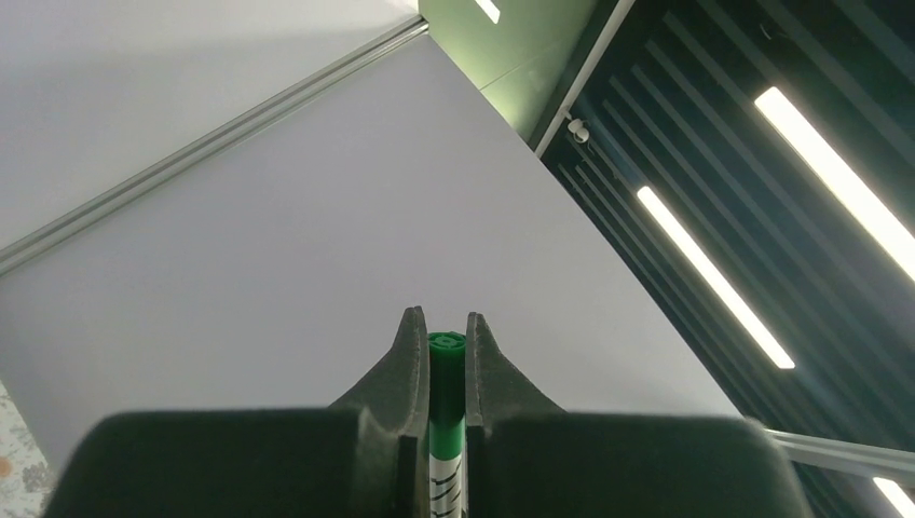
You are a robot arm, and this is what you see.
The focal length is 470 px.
The green marker is located 0.032 meters from the end effector's fingertips.
